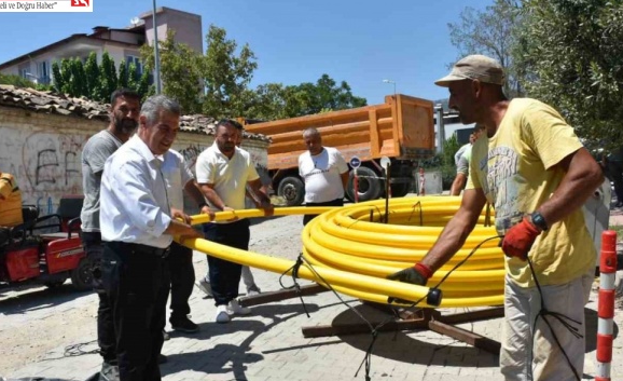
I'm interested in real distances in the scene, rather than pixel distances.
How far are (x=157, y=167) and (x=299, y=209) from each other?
9.22ft

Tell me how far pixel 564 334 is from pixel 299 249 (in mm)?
7952

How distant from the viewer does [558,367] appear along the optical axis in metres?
2.59

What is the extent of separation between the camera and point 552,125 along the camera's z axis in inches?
95.4

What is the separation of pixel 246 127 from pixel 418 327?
50.6ft

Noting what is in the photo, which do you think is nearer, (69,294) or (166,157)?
(166,157)

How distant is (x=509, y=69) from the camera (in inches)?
851

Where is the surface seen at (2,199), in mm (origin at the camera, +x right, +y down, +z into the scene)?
(-3742, 104, 7090)

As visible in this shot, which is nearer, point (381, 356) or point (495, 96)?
point (495, 96)

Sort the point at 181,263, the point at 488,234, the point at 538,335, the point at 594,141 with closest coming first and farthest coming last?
the point at 538,335, the point at 488,234, the point at 181,263, the point at 594,141

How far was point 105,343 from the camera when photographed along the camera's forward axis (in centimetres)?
417

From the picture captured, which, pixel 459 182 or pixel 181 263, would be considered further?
pixel 459 182

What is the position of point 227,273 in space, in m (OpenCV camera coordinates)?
(-0.82, 0.81, 5.68)

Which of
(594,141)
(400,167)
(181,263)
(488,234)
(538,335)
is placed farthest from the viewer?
(400,167)

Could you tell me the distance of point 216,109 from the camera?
85.0 feet

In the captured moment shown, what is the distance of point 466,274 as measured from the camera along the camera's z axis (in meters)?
3.70

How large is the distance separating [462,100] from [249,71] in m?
24.0

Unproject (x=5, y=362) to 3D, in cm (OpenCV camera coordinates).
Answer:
(-258, 145, 493)

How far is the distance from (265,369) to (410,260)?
4.59 ft

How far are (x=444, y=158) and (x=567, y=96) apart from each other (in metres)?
26.9

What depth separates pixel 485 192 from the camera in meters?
2.89

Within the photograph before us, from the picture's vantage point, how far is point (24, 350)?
5.23 m

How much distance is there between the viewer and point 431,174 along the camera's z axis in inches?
739
